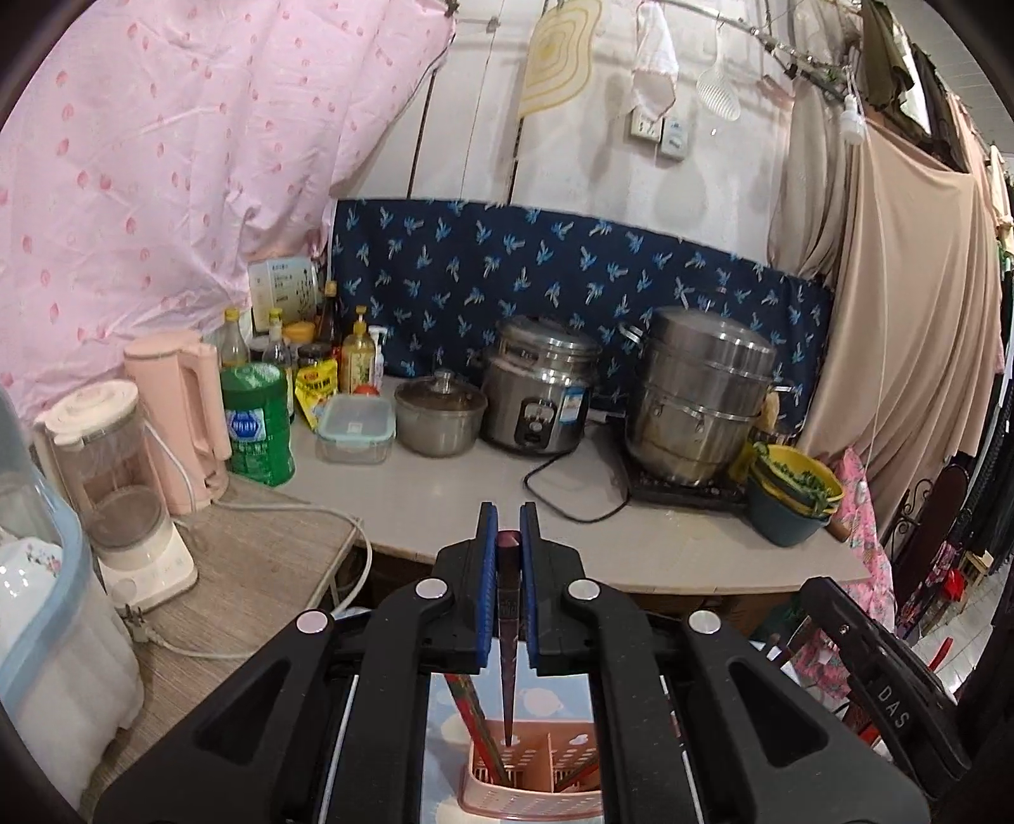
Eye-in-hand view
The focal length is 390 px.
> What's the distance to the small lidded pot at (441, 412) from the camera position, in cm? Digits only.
72.0
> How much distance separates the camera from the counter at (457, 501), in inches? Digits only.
25.4
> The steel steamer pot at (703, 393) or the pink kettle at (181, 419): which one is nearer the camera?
pink kettle
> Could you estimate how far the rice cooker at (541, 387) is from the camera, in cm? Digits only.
74.4
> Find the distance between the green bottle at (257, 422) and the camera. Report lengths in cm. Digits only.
50.3
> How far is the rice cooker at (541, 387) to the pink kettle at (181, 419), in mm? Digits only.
614
